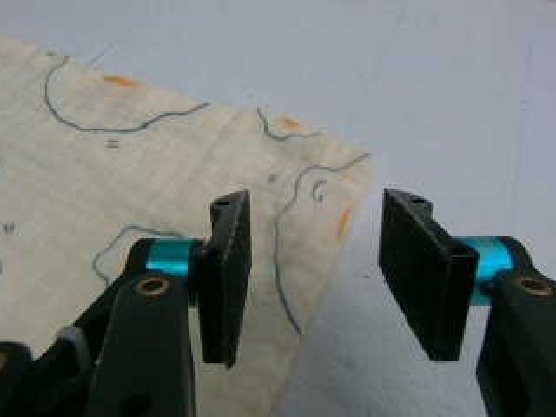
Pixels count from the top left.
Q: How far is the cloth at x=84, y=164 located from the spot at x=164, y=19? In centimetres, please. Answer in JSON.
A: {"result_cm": 11.1}
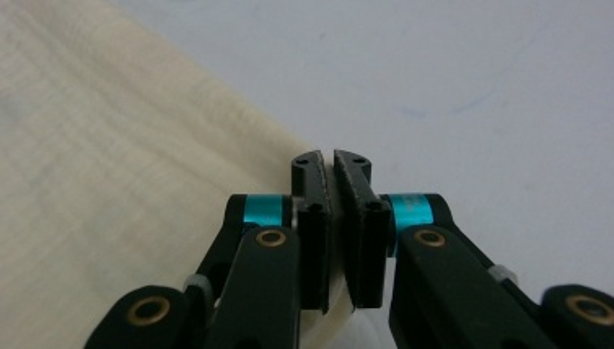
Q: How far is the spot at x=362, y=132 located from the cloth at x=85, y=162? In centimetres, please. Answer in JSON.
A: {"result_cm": 10.7}
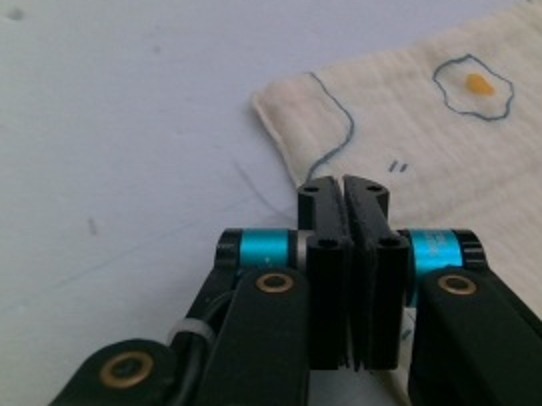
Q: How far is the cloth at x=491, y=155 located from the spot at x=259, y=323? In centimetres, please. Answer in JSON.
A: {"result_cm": 10.4}
